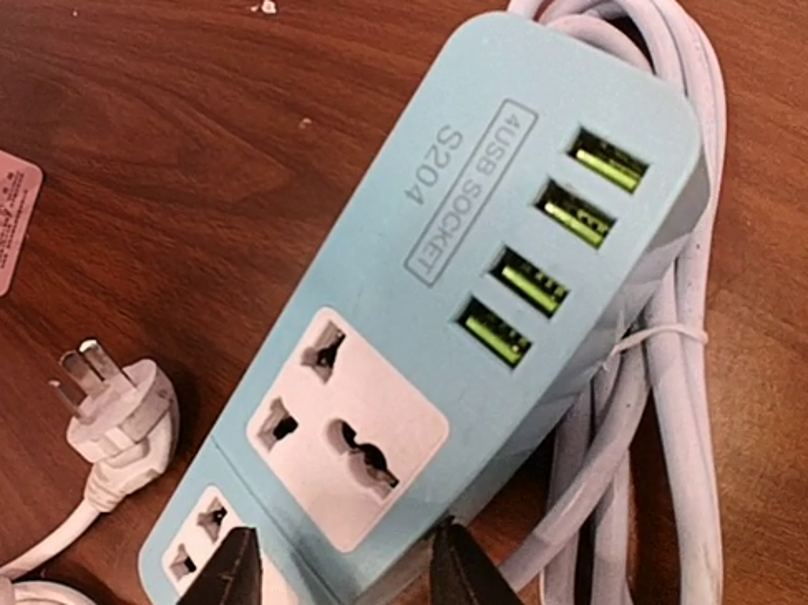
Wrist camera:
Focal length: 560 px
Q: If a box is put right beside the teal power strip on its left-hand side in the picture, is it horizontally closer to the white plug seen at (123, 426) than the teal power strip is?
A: Yes
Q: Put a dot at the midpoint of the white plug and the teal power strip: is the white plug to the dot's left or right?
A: Left
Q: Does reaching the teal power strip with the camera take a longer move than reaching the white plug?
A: No
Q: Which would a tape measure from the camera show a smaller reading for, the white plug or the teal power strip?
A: The teal power strip
